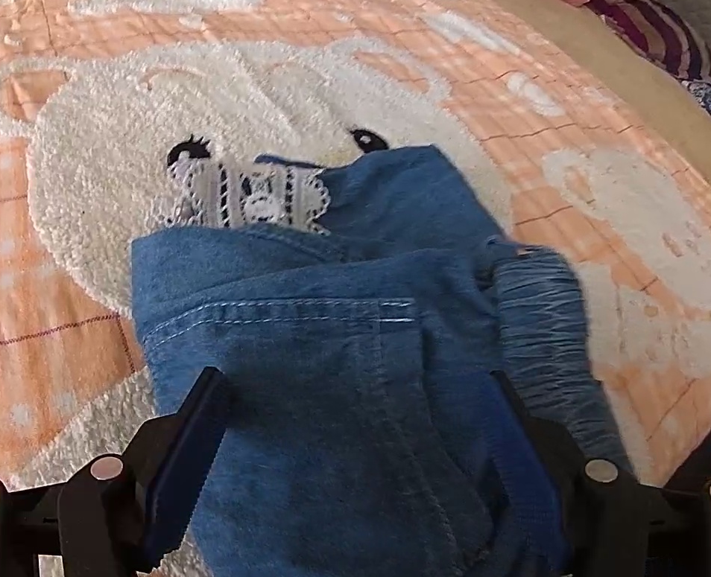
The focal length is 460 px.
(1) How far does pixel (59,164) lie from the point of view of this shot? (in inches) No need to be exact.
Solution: I'd say 8 in.
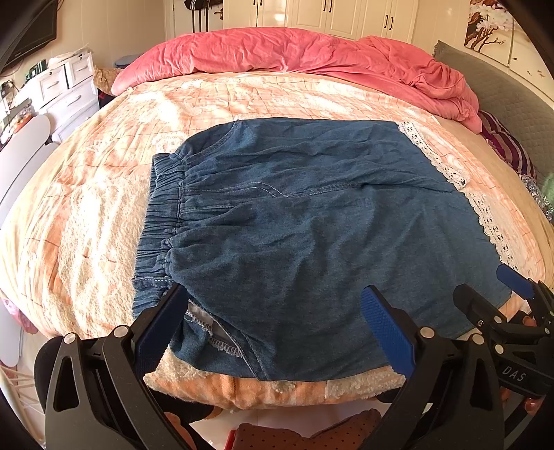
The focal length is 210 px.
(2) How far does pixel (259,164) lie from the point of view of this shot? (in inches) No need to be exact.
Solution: I'd say 9 in.
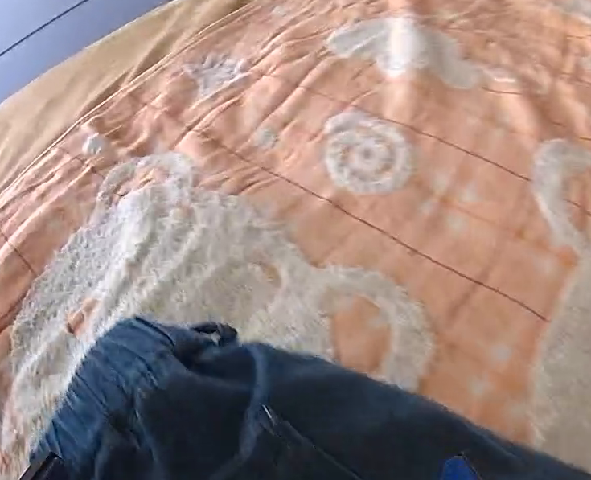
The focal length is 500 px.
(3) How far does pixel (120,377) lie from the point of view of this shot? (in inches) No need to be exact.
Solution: I'd say 6 in.
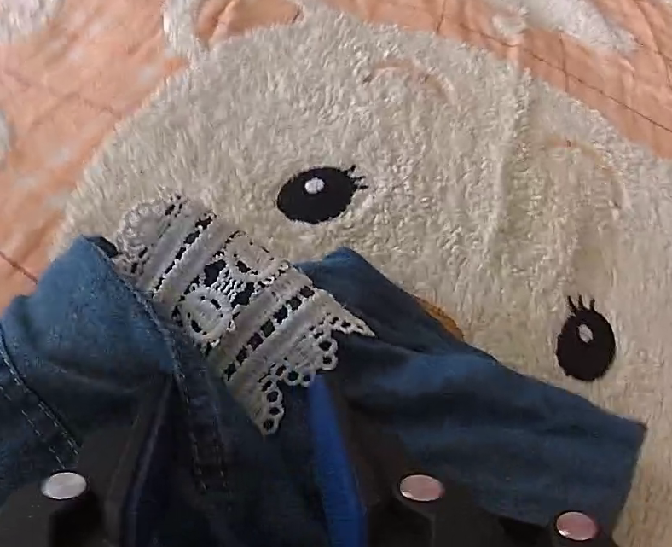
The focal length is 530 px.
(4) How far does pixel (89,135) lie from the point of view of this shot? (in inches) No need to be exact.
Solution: I'd say 8 in.
